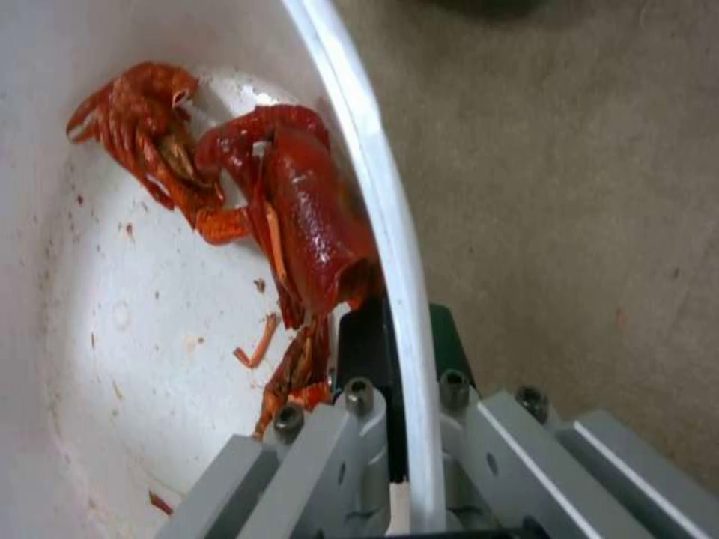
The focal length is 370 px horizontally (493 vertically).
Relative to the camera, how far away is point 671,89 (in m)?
0.513

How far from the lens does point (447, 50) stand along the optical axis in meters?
0.616

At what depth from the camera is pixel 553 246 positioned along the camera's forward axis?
574 mm

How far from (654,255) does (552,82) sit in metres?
0.245

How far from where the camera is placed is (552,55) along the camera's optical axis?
0.563 metres

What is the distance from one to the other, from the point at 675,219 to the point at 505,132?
0.837ft

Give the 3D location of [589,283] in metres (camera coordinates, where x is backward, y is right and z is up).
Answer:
(-0.558, 0.358, -0.016)

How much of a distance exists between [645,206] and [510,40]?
0.278 meters

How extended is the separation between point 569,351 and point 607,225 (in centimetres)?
15.6

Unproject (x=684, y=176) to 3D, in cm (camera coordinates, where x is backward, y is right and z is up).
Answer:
(-51.2, 46.4, 10.0)

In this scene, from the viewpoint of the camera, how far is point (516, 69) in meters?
0.581

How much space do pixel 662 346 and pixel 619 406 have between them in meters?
0.091

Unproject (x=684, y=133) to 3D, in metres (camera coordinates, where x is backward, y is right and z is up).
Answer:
(-0.510, 0.463, 0.145)

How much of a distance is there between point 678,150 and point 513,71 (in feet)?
0.809

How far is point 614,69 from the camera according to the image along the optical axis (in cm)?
53.6

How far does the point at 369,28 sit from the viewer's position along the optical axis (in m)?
0.664

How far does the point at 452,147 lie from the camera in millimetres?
620

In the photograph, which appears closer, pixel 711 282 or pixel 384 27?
pixel 711 282

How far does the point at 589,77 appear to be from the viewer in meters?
0.547
